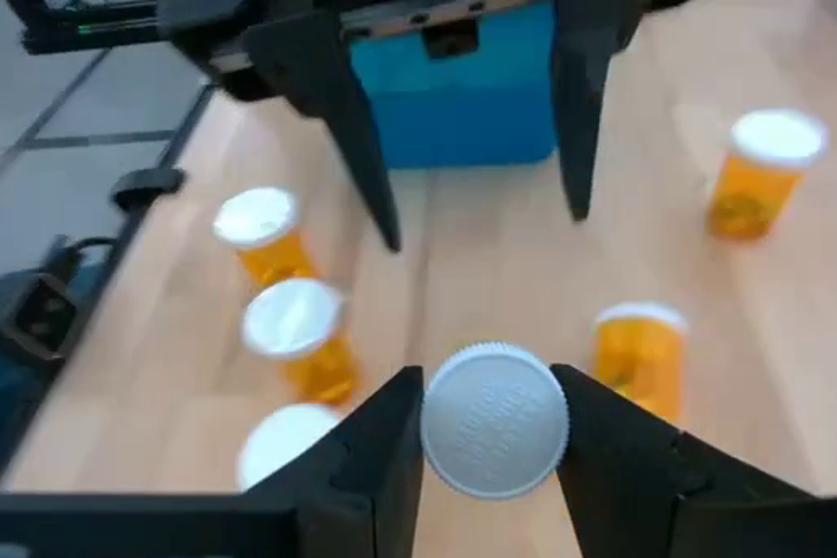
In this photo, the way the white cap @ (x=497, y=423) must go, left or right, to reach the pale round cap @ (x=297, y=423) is left.
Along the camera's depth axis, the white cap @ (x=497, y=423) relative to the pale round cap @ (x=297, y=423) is closer.
